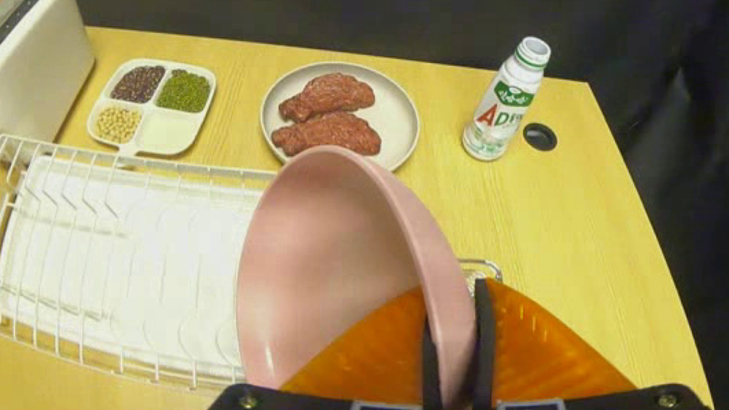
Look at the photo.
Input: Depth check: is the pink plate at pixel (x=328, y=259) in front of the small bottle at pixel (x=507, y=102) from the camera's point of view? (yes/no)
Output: yes
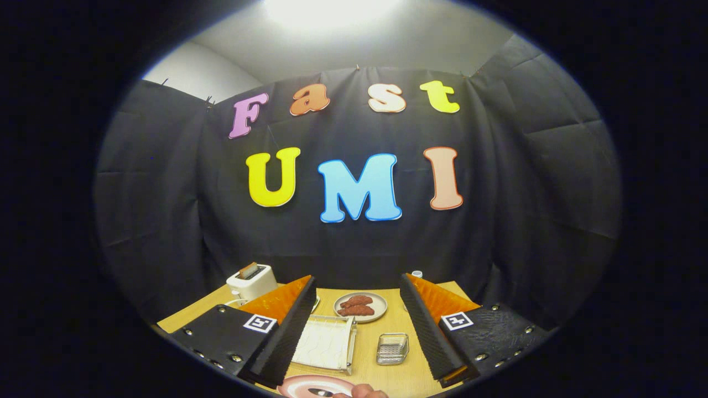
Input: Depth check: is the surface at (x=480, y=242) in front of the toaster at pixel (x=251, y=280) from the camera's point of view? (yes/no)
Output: no
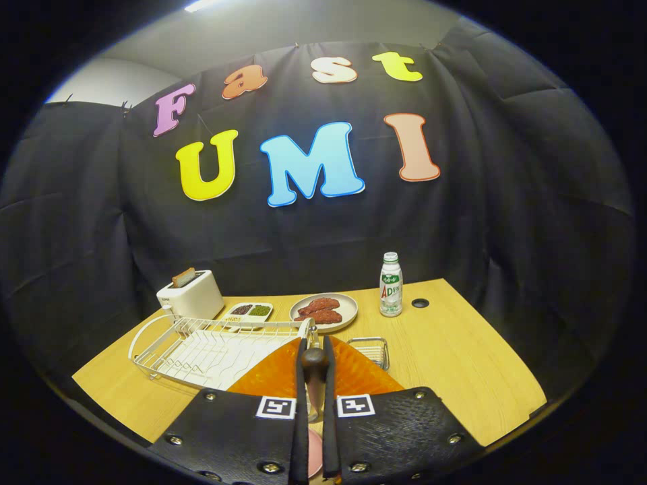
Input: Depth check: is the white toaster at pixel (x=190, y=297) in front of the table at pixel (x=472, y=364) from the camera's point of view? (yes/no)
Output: no
